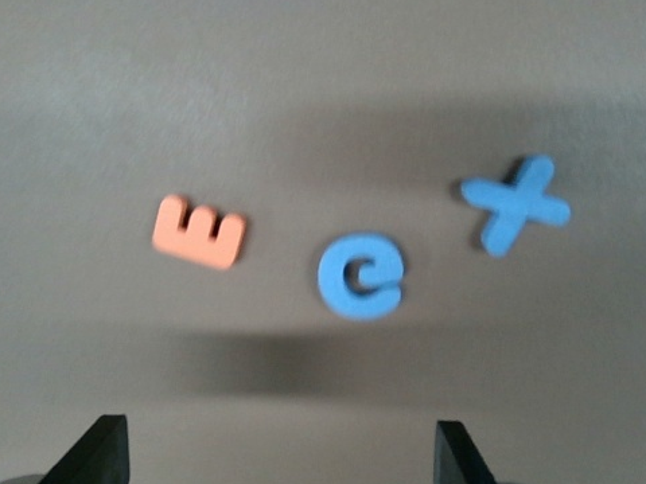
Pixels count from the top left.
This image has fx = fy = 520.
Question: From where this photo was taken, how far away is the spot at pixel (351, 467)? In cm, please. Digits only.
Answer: 21.9

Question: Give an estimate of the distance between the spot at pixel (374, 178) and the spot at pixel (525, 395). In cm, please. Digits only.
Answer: 10.7

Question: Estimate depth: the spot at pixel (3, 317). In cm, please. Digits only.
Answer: 21.0

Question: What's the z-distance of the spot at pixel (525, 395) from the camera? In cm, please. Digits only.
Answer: 21.0

